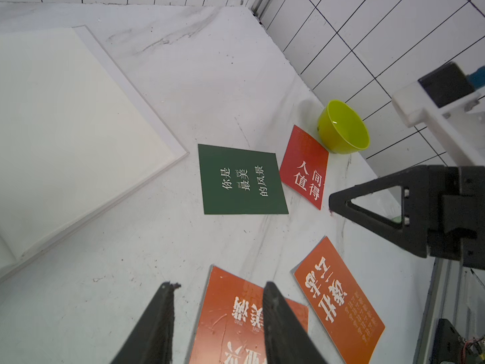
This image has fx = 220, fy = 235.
Q: Reading the image from left to right, which do you come to first, the orange card @ (350, 318) or the green card @ (241, 182)?
Options: the orange card | the green card
A: the green card
Q: Is it false that the lime green bowl @ (343, 142) sits left of the photo's centre?
Options: yes | no
A: yes
Q: In the picture, if the green card @ (241, 182) slid a little to the left, would the sideways gap between the green card @ (241, 182) and the orange card @ (350, 318) widen?
Options: no | yes
A: yes
Q: In image coordinates where y increases downward, which object has the bigger y value: the green card @ (241, 182) or the orange card @ (350, 318)?
Options: the orange card | the green card
A: the orange card
